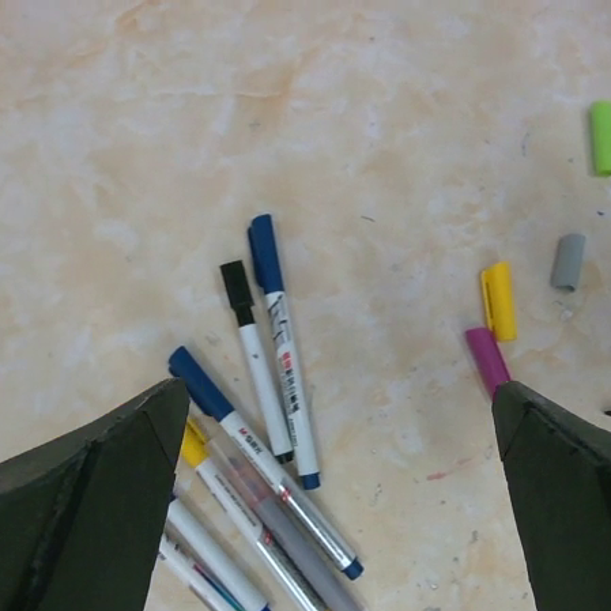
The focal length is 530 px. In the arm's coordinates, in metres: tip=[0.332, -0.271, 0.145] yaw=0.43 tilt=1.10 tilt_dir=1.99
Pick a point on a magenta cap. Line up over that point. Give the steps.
Magenta cap: at (482, 340)
Going straight down, the gripper lands at: (339, 419)
Error right in the image ~ 0.073 m
Error up in the image ~ 0.040 m
Image right, in the arm's axes = (cos(yaw), sin(yaw)) = (cos(0.43), sin(0.43)) = (0.909, 0.417)
Image up, in the arm's axes = (-sin(yaw), cos(yaw)) = (-0.417, 0.909)
Move = error right * image right + error up * image up = 0.073 * (0.909, 0.417) + 0.040 * (-0.417, 0.909) = (0.050, 0.067) m
New position = tip + move = (0.332, -0.271) + (0.050, 0.067) = (0.382, -0.204) m
Distance to move = sqrt(0.050**2 + 0.067**2) = 0.084 m
Lined up before moving (within 0.02 m)? 0.084 >= 0.02, so no
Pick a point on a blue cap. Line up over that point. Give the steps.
Blue cap: at (185, 368)
Going straight down, the gripper lands at: (339, 419)
Error right in the image ~ -0.076 m
Error up in the image ~ 0.024 m
Image right, in the arm's axes = (cos(yaw), sin(yaw)) = (cos(0.43), sin(0.43)) = (0.909, 0.417)
Image up, in the arm's axes = (-sin(yaw), cos(yaw)) = (-0.417, 0.909)
Move = error right * image right + error up * image up = -0.076 * (0.909, 0.417) + 0.024 * (-0.417, 0.909) = (-0.079, -0.010) m
New position = tip + move = (0.332, -0.271) + (-0.079, -0.010) = (0.253, -0.281) m
Distance to move = sqrt((-0.079)**2 + (-0.010)**2) = 0.080 m
Lined up before moving (within 0.02 m)? 0.080 >= 0.02, so no
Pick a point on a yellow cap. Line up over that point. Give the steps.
Yellow cap: at (497, 286)
Going straight down, the gripper lands at: (339, 419)
Error right in the image ~ 0.083 m
Error up in the image ~ 0.069 m
Image right, in the arm's axes = (cos(yaw), sin(yaw)) = (cos(0.43), sin(0.43)) = (0.909, 0.417)
Image up, in the arm's axes = (-sin(yaw), cos(yaw)) = (-0.417, 0.909)
Move = error right * image right + error up * image up = 0.083 * (0.909, 0.417) + 0.069 * (-0.417, 0.909) = (0.047, 0.097) m
New position = tip + move = (0.332, -0.271) + (0.047, 0.097) = (0.379, -0.174) m
Distance to move = sqrt(0.047**2 + 0.097**2) = 0.108 m
Lined up before moving (within 0.02 m)? 0.108 >= 0.02, so no
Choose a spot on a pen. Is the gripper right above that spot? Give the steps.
Pen: at (260, 234)
Going straight down, the gripper lands at: (339, 419)
Error right in the image ~ -0.041 m
Error up in the image ~ 0.093 m
Image right, in the arm's axes = (cos(yaw), sin(yaw)) = (cos(0.43), sin(0.43)) = (0.909, 0.417)
Image up, in the arm's axes = (-sin(yaw), cos(yaw)) = (-0.417, 0.909)
Move = error right * image right + error up * image up = -0.041 * (0.909, 0.417) + 0.093 * (-0.417, 0.909) = (-0.076, 0.067) m
New position = tip + move = (0.332, -0.271) + (-0.076, 0.067) = (0.256, -0.204) m
Distance to move = sqrt((-0.076)**2 + 0.067**2) = 0.101 m
Lined up (within 0.02 m)? 0.101 >= 0.02, so no
